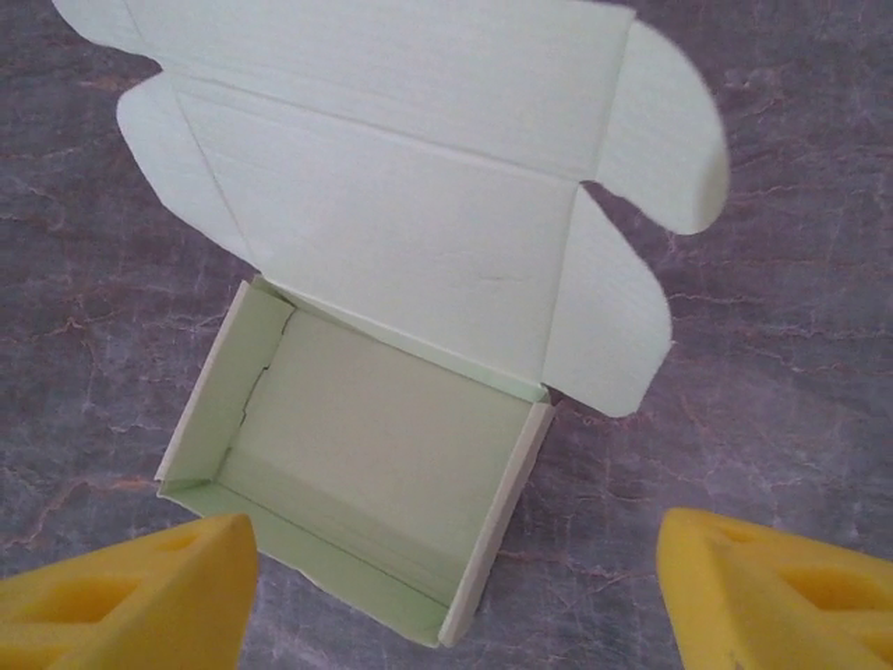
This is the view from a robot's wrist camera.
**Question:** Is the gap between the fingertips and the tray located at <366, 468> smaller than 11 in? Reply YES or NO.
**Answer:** YES

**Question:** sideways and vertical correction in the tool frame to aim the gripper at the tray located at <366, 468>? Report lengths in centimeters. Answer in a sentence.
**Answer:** To line the gripper up with the tray located at <366, 468> in its own frame, it should move 4.2 cm to the left and 10.4 cm down.

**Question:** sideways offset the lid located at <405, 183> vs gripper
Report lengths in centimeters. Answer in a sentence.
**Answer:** The sideways correction needed to align the end effector with the lid located at <405, 183> is 1.4 cm to the left.

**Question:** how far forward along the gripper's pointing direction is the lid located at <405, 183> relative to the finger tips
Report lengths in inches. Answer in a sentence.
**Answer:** Only counting the approach direction, the lid located at <405, 183> is forward of the fingertip plane by 3.8 in.

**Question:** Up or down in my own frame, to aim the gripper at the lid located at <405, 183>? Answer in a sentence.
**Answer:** In the gripper's frame, pointing straight at the lid located at <405, 183> requires the gripper to move up.

